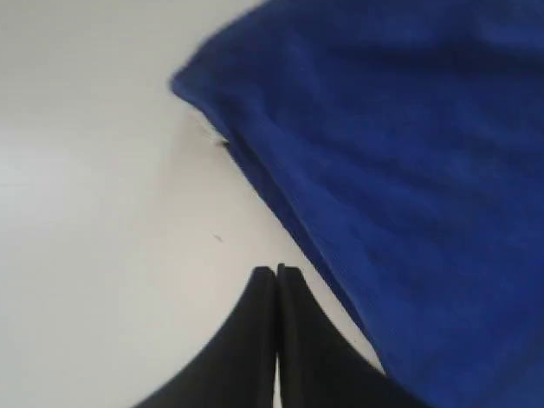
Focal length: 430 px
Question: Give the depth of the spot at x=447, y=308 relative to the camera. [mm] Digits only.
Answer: 236

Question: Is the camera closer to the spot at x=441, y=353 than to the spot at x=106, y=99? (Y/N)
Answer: Y

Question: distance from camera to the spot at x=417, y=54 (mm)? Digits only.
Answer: 239

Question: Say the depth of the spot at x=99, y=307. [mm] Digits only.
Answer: 296

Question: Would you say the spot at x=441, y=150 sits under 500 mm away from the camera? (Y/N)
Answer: Y

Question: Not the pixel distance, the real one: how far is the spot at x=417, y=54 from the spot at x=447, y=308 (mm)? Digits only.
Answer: 142

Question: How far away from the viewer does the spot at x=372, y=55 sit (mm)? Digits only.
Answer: 246

